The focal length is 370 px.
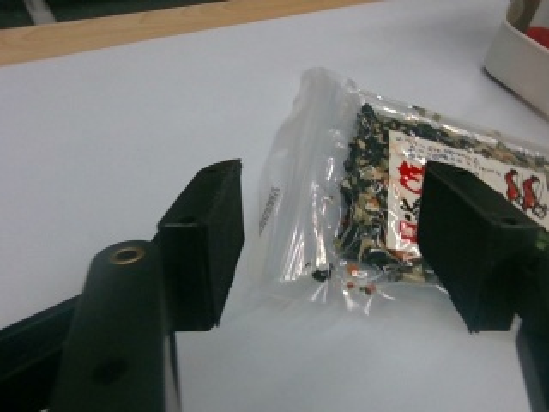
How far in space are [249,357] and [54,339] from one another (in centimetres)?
11.0

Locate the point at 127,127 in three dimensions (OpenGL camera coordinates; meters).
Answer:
(-0.091, 0.049, -0.242)

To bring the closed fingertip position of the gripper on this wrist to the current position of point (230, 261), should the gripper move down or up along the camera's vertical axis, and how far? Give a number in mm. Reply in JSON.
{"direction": "down", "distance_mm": 19}

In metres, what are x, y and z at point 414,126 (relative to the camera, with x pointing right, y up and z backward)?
(0.103, 0.058, -0.265)

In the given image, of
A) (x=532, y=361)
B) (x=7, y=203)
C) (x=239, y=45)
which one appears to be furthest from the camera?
(x=239, y=45)

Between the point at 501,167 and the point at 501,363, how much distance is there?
137mm

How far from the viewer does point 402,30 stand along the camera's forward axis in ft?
1.260

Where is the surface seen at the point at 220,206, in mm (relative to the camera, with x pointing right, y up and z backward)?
(-12, 0, -88)

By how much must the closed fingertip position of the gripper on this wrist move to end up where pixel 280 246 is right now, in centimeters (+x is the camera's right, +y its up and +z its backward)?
(-1.1, -2.5, -8.7)

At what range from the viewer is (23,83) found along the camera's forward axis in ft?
0.828

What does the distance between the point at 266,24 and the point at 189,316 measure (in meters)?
0.322

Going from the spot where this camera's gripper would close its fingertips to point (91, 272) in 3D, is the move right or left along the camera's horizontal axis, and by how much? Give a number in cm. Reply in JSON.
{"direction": "left", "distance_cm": 4.9}

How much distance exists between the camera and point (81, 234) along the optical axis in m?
0.194

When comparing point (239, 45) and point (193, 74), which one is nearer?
point (193, 74)

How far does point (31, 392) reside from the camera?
2.69 inches

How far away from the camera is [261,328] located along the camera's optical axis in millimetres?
176

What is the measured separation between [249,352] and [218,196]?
0.345ft

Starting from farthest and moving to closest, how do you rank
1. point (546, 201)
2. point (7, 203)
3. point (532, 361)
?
point (546, 201)
point (7, 203)
point (532, 361)

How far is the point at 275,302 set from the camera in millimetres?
185

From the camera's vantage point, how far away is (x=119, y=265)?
0.074 metres

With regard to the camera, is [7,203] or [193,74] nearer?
[7,203]

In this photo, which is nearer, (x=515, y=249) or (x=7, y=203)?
(x=515, y=249)

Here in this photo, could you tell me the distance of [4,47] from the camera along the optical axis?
0.289 m

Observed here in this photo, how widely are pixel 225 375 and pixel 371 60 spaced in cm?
29.1

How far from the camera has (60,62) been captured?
0.269m

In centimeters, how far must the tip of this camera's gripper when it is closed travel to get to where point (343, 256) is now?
9.3

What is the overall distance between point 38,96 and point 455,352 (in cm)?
28.6
